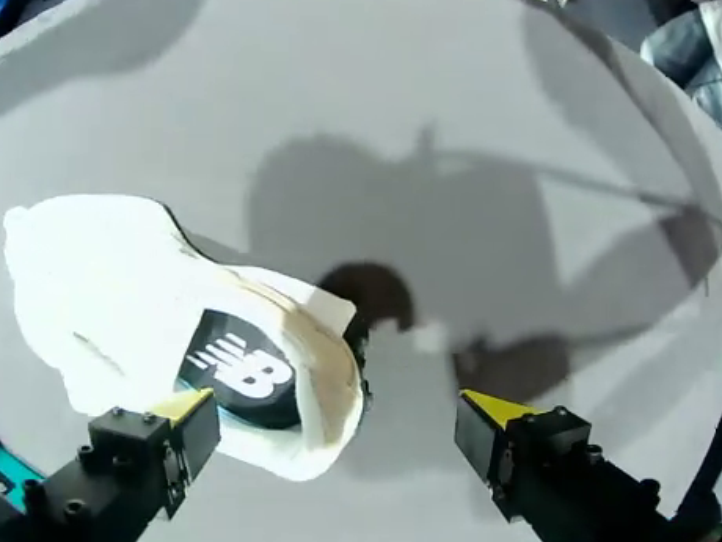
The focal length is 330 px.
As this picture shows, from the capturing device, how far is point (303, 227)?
21.1cm

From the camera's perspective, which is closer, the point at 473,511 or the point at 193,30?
the point at 193,30

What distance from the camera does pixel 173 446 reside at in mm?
66

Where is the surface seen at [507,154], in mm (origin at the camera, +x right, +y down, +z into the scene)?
(108, -86, 218)

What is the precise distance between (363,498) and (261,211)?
0.779 feet

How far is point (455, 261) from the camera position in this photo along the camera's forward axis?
0.724 ft

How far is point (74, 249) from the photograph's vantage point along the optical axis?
0.640 feet

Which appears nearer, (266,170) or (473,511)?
(266,170)

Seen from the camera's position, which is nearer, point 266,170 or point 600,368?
point 266,170

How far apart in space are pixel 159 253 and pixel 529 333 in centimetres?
27.6

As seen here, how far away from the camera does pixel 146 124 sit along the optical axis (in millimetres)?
196

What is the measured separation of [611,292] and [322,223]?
0.25 meters

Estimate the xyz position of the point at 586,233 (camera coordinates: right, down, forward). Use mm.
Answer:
(186, -32, 228)

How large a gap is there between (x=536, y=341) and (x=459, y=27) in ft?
0.85

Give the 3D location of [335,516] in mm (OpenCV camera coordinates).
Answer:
(-21, 209, 228)

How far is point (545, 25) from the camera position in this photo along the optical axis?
0.702 ft

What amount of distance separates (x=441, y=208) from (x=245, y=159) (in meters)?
0.14

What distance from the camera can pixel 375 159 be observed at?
0.21 metres

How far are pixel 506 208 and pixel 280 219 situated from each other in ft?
0.52

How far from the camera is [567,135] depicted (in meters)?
0.22

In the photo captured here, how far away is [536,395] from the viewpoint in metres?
0.23
